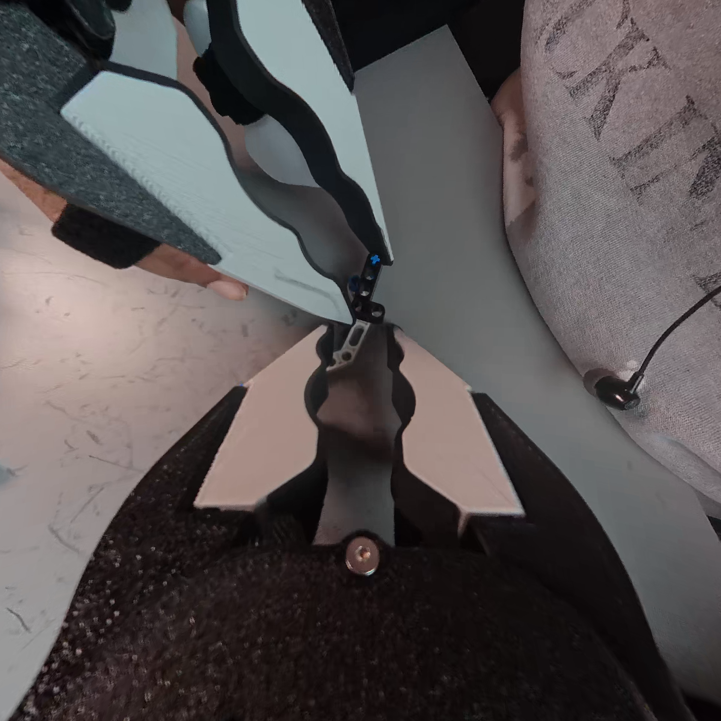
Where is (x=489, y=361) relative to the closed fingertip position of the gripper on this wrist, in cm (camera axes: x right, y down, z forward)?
(6.6, 1.5, 0.1)

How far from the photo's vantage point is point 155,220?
76 mm

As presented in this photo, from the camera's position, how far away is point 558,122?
14.2 centimetres

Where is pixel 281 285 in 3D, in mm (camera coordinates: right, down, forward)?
(-28, -26, 105)

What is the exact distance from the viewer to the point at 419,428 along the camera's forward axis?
8.2 cm

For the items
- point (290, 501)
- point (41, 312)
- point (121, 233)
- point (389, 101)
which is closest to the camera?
point (290, 501)

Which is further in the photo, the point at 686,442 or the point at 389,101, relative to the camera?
the point at 389,101

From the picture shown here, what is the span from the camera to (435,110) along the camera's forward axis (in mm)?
184

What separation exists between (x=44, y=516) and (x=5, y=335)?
3.68 inches

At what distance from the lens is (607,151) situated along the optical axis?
13.3 cm

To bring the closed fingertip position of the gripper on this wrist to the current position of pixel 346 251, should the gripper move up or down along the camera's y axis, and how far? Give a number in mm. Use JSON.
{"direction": "up", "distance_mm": 45}

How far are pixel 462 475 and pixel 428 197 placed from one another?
158 millimetres

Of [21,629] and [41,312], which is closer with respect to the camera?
[21,629]

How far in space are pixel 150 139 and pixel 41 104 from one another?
18 mm

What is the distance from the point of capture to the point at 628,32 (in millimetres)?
118

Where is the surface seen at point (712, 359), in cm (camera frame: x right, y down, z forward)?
(14.2, 0.0, 12.2)

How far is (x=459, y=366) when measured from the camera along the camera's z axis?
15.4cm

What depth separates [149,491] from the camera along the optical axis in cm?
6.5

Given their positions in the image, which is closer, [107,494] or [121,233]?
[121,233]

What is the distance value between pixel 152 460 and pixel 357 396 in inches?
4.00

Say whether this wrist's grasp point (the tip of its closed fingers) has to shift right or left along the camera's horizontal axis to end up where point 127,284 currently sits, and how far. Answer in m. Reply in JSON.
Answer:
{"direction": "left", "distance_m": 0.124}

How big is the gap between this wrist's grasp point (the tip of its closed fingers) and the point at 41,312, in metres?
0.166

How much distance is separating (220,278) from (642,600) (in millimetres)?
223

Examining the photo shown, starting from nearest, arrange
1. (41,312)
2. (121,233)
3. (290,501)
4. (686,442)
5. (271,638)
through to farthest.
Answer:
(271,638) < (290,501) < (121,233) < (686,442) < (41,312)

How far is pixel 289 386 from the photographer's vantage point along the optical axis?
96 millimetres

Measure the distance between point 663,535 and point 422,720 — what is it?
169 mm

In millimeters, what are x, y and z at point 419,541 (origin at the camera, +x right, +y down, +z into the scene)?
(27, 81, 136)
